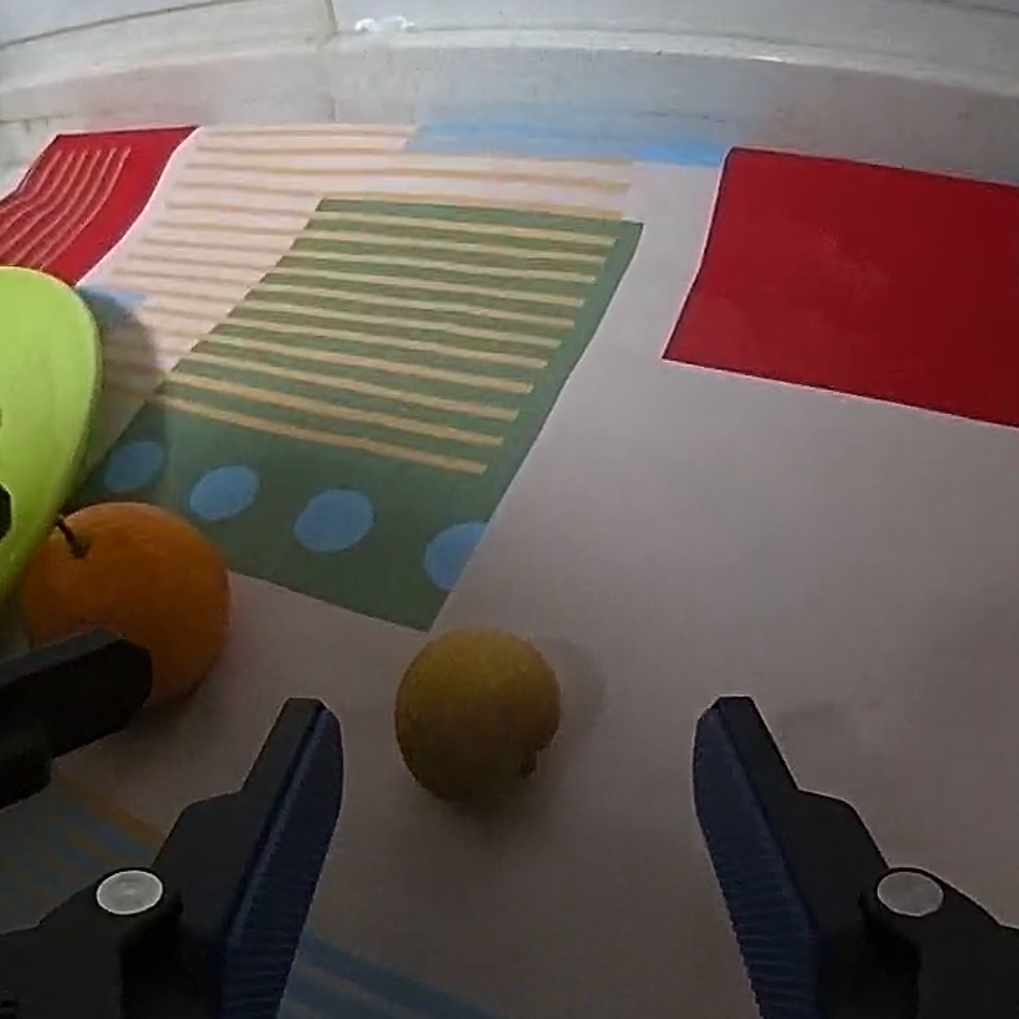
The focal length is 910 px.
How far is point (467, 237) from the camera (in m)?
0.251
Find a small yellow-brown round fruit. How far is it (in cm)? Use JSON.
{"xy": [474, 694], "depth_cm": 13.3}
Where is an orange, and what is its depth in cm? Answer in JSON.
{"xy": [139, 575], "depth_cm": 14.7}
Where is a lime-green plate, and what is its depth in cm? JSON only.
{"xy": [8, 342], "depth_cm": 23.9}
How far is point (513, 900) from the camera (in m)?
0.130
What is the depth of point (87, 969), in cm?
6.1
